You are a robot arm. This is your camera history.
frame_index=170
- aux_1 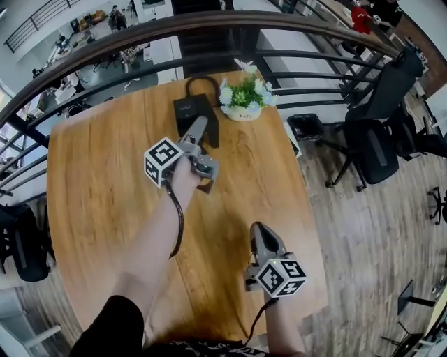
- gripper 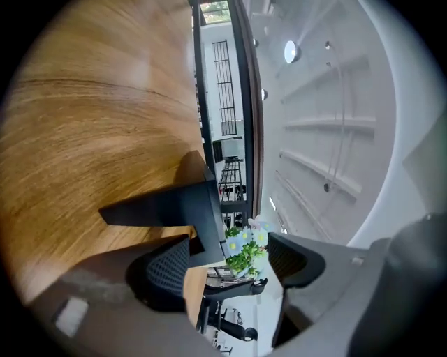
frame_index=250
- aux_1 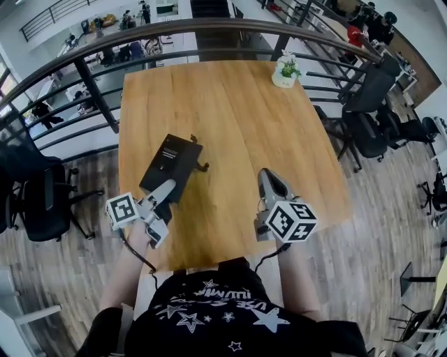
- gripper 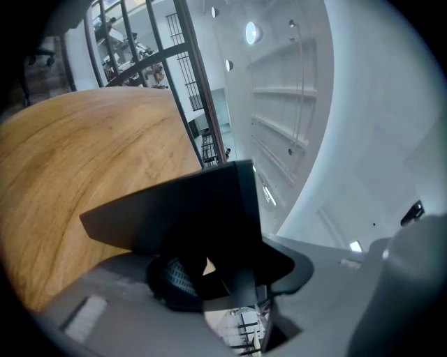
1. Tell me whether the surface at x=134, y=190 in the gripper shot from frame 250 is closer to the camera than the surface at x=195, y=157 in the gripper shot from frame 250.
Yep.
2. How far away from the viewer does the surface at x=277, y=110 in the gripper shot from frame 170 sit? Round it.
15 feet.
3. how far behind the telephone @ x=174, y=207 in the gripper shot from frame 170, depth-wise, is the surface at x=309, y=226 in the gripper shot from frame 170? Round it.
9 feet.
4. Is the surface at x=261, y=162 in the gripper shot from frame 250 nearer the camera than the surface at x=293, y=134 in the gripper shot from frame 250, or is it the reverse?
The surface at x=293, y=134 in the gripper shot from frame 250.
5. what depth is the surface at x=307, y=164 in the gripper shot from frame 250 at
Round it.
4 feet.
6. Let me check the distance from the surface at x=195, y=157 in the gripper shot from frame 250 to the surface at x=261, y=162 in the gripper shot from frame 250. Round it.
20 feet.
